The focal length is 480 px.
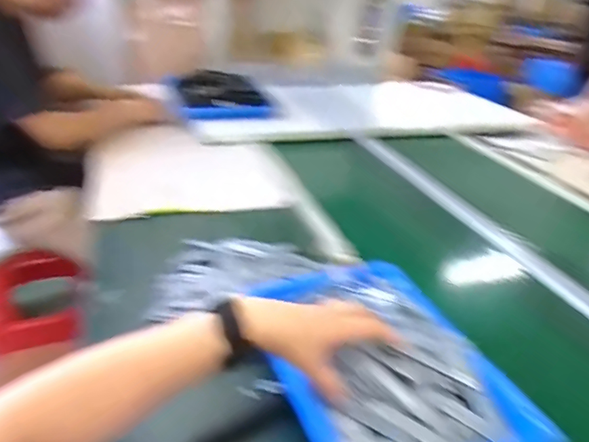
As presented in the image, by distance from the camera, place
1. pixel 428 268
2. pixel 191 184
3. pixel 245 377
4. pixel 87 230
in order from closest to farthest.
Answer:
pixel 245 377
pixel 87 230
pixel 191 184
pixel 428 268

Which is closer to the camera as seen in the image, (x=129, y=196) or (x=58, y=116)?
(x=58, y=116)

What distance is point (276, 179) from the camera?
5.144ft

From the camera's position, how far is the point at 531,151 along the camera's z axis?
5.155 feet

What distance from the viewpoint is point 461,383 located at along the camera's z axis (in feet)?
1.604

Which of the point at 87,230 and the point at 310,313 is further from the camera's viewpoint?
the point at 87,230

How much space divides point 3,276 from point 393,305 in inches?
48.51

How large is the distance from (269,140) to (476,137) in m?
0.711

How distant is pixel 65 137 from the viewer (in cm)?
123.0

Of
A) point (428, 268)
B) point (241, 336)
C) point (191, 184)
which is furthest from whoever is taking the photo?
point (428, 268)

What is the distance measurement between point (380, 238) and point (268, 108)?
84.5cm

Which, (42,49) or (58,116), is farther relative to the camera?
(42,49)

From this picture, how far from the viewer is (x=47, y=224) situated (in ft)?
4.381

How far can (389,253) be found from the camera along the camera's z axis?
2.079 m

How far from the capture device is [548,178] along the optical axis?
1.585 m

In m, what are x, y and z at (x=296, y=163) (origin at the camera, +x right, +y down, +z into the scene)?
(0.007, -0.186, 1.570)

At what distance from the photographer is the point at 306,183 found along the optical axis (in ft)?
5.469

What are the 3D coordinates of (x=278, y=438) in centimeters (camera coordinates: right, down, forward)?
(-1.7, 23.6, 52.3)

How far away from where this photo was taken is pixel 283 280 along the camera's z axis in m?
0.686

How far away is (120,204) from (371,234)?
3.363ft

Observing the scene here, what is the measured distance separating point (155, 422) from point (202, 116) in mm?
998

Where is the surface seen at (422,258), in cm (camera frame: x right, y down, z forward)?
(56.7, 16.6, 213.4)

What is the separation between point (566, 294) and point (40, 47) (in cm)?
141.1
